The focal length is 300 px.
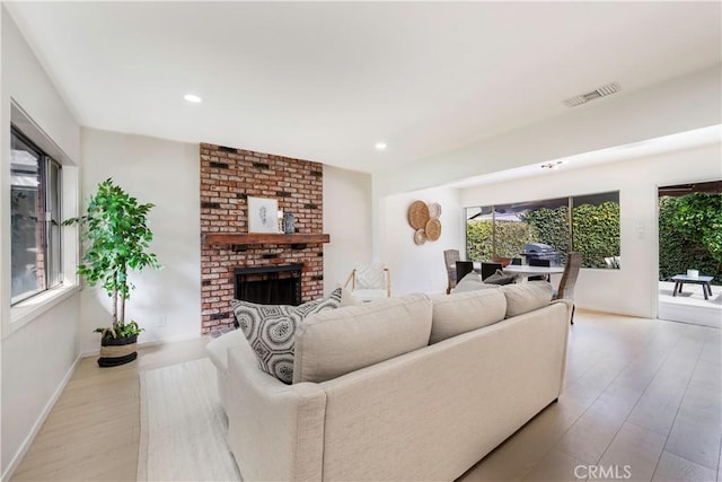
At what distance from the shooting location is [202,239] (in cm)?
382

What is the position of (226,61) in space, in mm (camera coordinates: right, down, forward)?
(-937, -1247, 2098)

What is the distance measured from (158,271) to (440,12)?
3781 millimetres

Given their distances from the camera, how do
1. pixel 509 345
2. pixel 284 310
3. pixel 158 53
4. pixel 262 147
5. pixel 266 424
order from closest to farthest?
pixel 266 424
pixel 284 310
pixel 509 345
pixel 158 53
pixel 262 147

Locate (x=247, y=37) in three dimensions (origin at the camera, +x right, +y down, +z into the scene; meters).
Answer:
(-0.70, -1.26, 1.87)

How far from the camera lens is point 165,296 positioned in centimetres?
360

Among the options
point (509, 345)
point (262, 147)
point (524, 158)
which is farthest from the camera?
point (262, 147)

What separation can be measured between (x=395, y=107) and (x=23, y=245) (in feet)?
10.1

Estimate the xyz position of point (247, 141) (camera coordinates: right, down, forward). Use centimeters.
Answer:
(-140, -122, 372)

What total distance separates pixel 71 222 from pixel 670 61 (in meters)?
5.08

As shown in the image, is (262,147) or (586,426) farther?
(262,147)

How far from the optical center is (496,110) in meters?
2.90

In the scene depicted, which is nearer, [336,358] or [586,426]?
[336,358]

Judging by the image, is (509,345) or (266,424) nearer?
(266,424)

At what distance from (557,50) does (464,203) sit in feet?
16.6

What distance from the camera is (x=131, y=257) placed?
294 cm

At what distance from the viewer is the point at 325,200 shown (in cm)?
496

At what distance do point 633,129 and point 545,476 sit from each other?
2.79m

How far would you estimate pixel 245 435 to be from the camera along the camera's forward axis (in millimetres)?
1333

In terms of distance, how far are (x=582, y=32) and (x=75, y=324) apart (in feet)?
15.8

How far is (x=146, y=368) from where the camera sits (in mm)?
2863

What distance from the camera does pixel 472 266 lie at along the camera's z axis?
15.3 ft

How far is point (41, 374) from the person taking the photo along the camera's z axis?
2043 mm
